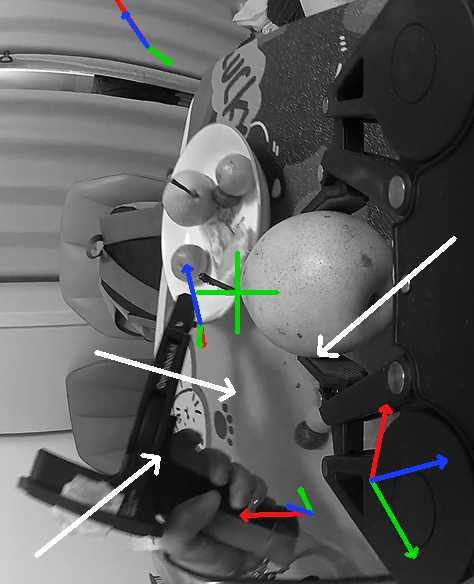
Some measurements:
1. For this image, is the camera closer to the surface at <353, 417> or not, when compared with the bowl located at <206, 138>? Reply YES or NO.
YES
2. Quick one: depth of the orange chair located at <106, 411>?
104.7 centimeters
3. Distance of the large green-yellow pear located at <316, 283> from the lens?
9.7 centimeters
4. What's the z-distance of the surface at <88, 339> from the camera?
105.9 centimeters
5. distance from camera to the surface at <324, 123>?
22.1 centimeters
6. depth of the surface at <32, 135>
106.7 centimeters
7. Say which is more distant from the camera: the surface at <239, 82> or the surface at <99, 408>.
The surface at <99, 408>
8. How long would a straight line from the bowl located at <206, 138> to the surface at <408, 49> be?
30.0 centimeters
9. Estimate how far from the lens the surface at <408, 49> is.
4.1 centimeters
